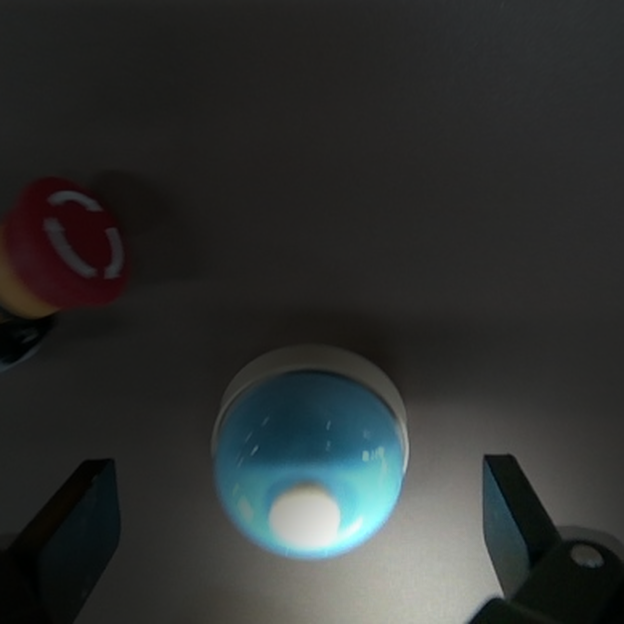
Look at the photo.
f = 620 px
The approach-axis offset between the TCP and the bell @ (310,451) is 0.009m.
